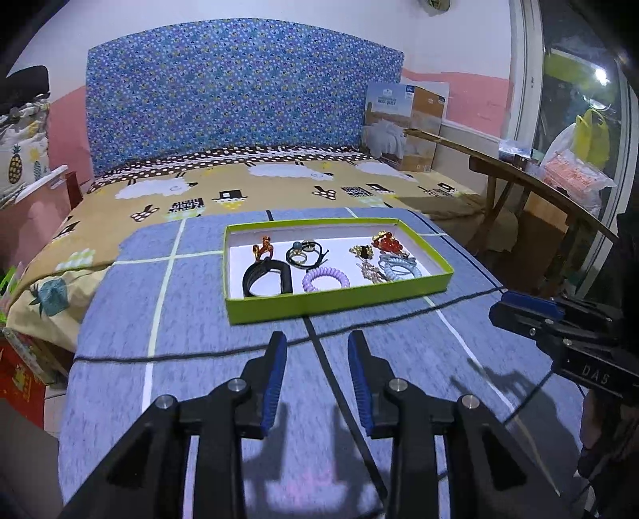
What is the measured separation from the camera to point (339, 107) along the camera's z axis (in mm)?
1263

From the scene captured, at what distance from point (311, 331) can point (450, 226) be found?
698mm

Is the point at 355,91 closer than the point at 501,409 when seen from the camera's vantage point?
No

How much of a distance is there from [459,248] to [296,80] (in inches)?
50.96

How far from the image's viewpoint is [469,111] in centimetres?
100.8

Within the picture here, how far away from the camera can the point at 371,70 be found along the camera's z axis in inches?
45.10

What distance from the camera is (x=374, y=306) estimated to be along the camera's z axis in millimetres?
266

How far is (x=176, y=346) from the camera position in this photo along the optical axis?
0.195 meters

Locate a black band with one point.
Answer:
(266,278)

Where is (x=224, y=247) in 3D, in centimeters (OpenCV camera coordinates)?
(-11.0, -3.3, 28.0)

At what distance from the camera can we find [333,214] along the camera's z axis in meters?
0.447

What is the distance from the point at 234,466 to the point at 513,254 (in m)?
1.420

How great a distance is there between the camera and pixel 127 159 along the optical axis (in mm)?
935

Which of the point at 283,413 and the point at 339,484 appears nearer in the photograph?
the point at 339,484

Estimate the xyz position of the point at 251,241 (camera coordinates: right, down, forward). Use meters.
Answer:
(-0.092, -0.048, 0.341)

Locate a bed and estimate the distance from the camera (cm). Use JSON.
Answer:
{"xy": [280, 188], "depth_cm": 76.6}

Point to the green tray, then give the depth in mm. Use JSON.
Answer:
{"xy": [340, 298], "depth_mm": 245}

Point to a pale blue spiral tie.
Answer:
(399,268)

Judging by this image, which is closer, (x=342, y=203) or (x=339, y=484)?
(x=339, y=484)

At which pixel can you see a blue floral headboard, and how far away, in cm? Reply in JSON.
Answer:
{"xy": [240, 108], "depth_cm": 106.2}

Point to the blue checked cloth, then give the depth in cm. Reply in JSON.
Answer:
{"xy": [192, 319], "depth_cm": 22.5}

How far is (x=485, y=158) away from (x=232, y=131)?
1.223 metres

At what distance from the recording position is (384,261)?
0.335 metres
